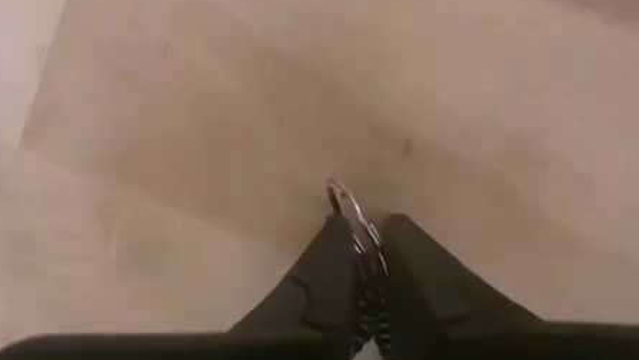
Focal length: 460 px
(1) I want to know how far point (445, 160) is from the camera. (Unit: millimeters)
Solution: 126
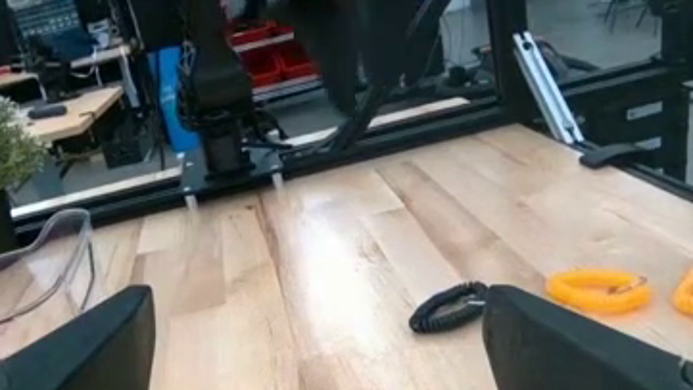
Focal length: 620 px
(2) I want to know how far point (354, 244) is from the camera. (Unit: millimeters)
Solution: 562
